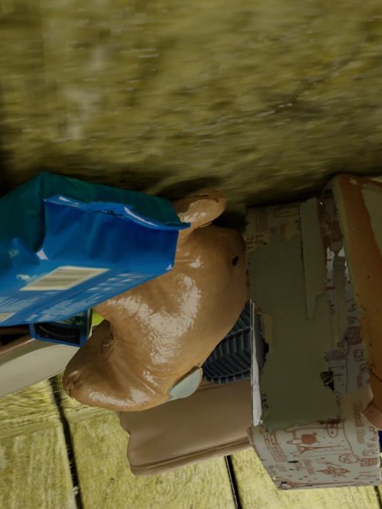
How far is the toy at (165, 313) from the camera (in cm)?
47.6
